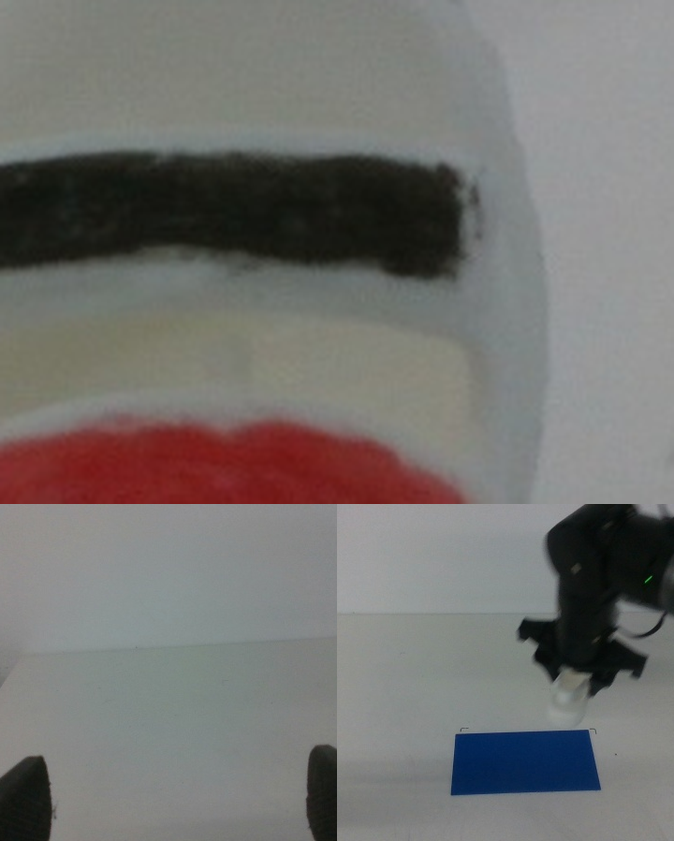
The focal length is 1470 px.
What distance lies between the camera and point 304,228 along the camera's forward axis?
0.103m

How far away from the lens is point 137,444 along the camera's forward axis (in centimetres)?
9.7

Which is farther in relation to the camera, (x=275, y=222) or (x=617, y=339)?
(x=617, y=339)

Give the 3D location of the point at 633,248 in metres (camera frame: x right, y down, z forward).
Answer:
(0.043, 0.000, 0.230)

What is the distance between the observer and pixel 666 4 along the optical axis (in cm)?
23.0

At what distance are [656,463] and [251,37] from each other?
0.130m

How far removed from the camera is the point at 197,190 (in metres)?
0.102

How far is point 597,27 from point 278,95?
0.405 ft

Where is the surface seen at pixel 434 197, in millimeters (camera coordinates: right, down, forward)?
(7, -4, 108)

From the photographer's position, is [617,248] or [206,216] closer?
[206,216]

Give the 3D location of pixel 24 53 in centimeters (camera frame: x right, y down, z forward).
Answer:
(-2.4, -1.6, 11.5)

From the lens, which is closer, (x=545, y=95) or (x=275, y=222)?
(x=275, y=222)

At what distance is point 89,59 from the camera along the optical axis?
11.4 centimetres

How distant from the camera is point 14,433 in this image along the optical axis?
98 mm

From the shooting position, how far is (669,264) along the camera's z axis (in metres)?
0.230

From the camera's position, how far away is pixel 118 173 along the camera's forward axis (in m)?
0.102

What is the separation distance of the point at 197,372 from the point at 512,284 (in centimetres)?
13.2

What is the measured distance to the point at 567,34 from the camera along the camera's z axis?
0.230 m
